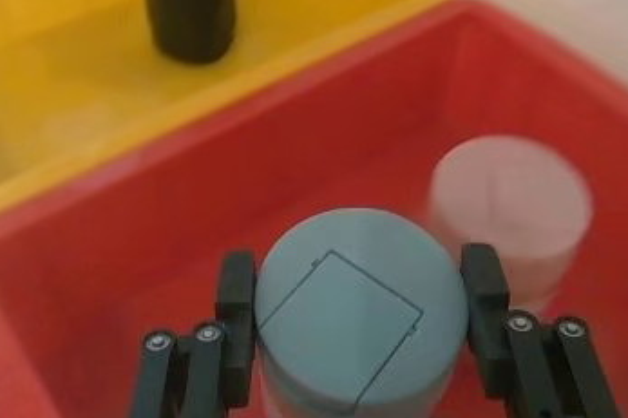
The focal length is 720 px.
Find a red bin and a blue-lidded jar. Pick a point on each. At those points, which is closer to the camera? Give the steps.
Red bin: pixel (75, 277), depth ~ 25.3 cm
Blue-lidded jar: pixel (355, 317), depth ~ 15.5 cm
Comparison: 15.5 < 25.3
Closer: blue-lidded jar
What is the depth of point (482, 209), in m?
0.224
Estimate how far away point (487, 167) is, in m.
0.235
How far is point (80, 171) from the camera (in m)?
0.243
